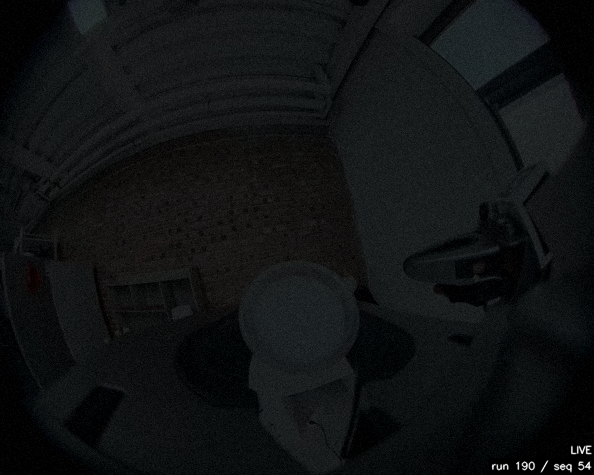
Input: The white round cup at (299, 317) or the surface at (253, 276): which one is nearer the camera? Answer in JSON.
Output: {"result": "white round cup at (299, 317)"}
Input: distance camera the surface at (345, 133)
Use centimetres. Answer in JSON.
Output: {"result_cm": 113.1}
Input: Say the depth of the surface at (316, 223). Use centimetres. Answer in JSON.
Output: {"result_cm": 112.8}
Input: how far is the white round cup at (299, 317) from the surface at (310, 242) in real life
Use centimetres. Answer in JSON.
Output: {"result_cm": 104.0}
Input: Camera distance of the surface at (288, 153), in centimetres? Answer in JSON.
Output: {"result_cm": 114.5}
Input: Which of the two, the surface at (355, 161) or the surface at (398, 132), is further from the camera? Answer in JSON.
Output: {"result": "surface at (355, 161)"}
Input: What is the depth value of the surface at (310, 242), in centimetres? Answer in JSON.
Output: {"result_cm": 110.1}
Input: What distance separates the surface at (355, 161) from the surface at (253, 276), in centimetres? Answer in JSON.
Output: {"result_cm": 128.4}
